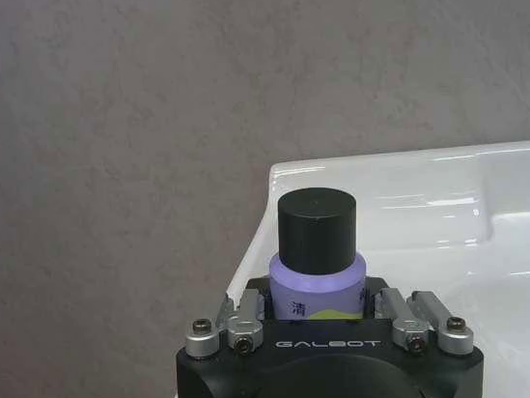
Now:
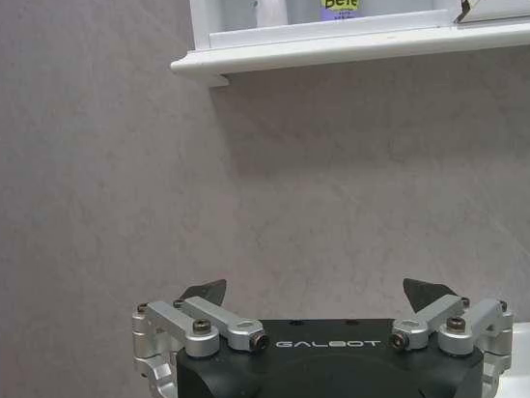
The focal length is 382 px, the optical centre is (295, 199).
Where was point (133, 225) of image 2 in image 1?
[53, 19]
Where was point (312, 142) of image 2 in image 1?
out of view
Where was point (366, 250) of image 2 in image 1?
[379, 31]
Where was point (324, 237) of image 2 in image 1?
[317, 13]
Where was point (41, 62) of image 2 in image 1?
out of view
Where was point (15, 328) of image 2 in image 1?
out of view
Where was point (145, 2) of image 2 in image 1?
out of view
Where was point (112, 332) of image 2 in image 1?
[60, 173]
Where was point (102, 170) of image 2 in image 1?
out of view
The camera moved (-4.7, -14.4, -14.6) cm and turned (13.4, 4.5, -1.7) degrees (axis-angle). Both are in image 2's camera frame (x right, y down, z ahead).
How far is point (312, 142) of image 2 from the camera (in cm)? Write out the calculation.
Same point in image 1: out of view, so can't triangulate
Estimated depth ~ 52.3 cm
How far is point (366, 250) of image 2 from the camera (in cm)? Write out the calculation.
Same point in image 1: (379, 31)
Lens distortion: small
With the camera's turn undone = (379, 31) rotated by (-13.4, -4.5, 1.7) degrees = (347, 133)
Parallax in y = 133 - 250 = -117 px
Pixels from centre = 133 - 199 = -66 px
Depth = (focal length * move down - pixels from centre * move ahead) / parallax = (382 * (-14.4) - (-66) * (-14.6)) / (-117) = (-5500.8 - 963.6) / (-117) = -6464.4 / (-117) = 55.3 cm
